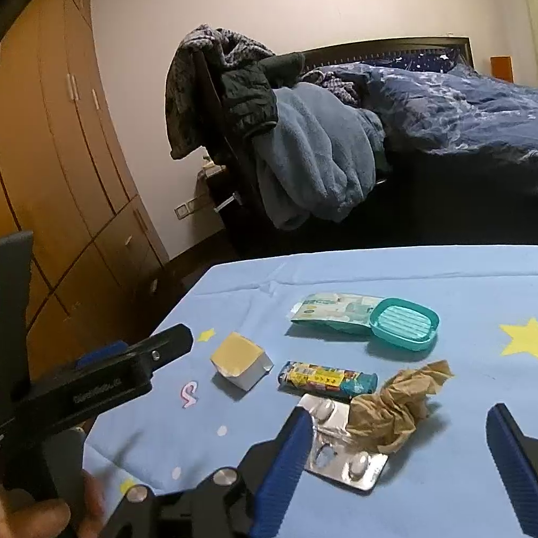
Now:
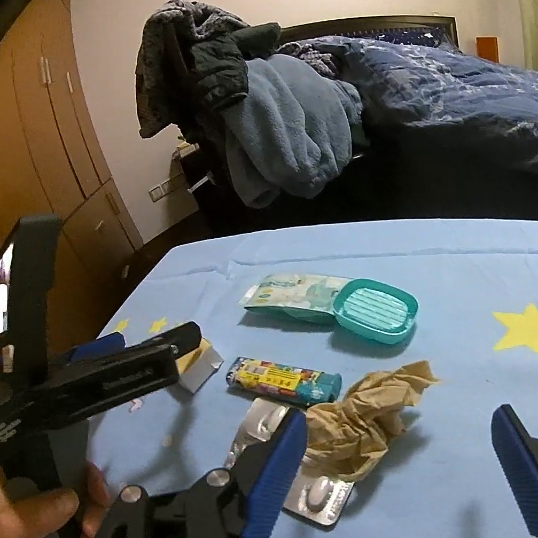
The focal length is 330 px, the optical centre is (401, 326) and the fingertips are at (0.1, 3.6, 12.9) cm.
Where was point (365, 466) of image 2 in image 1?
[398, 440]
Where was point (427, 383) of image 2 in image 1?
[446, 377]
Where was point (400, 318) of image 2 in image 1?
[425, 330]
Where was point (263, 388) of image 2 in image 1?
[312, 385]
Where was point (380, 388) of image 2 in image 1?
[410, 380]
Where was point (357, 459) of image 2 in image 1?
[392, 436]
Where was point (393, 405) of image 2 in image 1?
[420, 392]
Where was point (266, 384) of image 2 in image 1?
[315, 382]
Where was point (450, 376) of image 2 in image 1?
[464, 374]
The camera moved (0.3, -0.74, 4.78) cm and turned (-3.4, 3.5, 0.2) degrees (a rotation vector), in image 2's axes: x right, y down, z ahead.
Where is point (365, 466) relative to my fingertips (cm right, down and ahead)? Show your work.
Match in image 1: (398, 440)
Lens distortion: too large to triangulate
Depth by eye ≈ 13.9 cm
Right of the camera ≈ -1.6 cm
Down from the camera ≈ 6.3 cm
Offset = (right, down, depth) - fingertips = (-1.6, 6.3, 13.9) - (0.1, 3.6, 12.9) = (-1.7, 2.7, 1.0) cm
If I closed now, would that point be between the fingertips? no
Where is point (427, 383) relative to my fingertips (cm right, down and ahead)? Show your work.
Match in image 1: (446, 377)
Lens distortion: small
With the camera's turn undone = (446, 377) rotated by (3.4, -3.5, -0.2) degrees = (425, 357)
Parallax in y = 357 - 383 = -26 px
Pixels from centre = 357 - 326 = 31 px
Depth = (focal length · move down - pixels from centre · move ahead) / parallax = (330 · (-0.74) - 31 · 4.78) / (-26) = (-244.2 - 148.18) / (-26) = -392.38 / (-26) = 15.1 cm
Right of the camera = (x - centre x) · depth / focal length = (427 - 401) · 15.1 / 330 = 1.2 cm
Down from the camera = (y - centre y) · depth / focal length = (383 - 326) · 15.1 / 330 = 2.6 cm
Offset = (right, down, depth) - fingertips = (1.2, 2.6, 15.1) - (0.1, 3.6, 12.9) = (1.1, -1.0, 2.2) cm
If I closed now, would that point be between the fingertips? no
